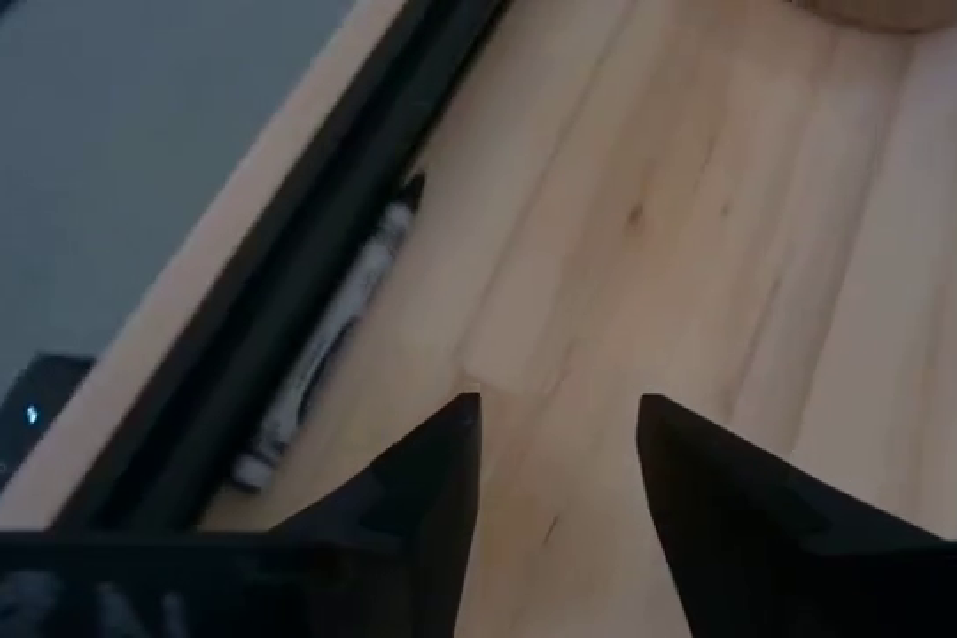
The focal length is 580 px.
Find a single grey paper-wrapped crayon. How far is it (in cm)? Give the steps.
Location: (326, 346)
Opposite edges: (242, 487), (419, 180)
Span in the image = √((419 − 242)² + (487 − 180)²) = 354 px
Real span ≈ 8.8 cm
Depth = focal length × real span ÷ span in the image = 580 × 8.8 ÷ 354 = 14.4 cm
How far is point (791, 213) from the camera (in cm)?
17.4
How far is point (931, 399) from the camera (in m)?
0.164
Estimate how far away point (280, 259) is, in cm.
13.0
